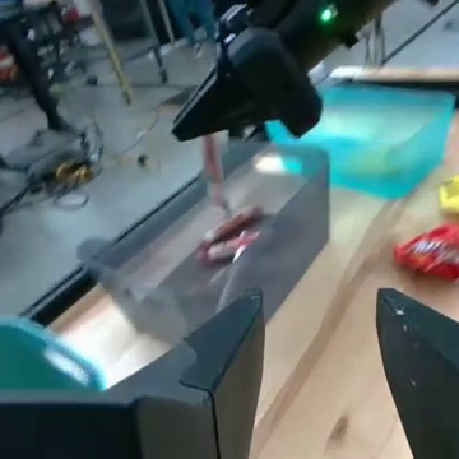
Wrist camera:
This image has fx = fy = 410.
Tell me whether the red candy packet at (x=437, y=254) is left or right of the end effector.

Right.

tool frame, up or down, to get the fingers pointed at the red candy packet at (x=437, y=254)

Down.

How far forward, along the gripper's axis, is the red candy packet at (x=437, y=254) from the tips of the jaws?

19.8 centimeters.

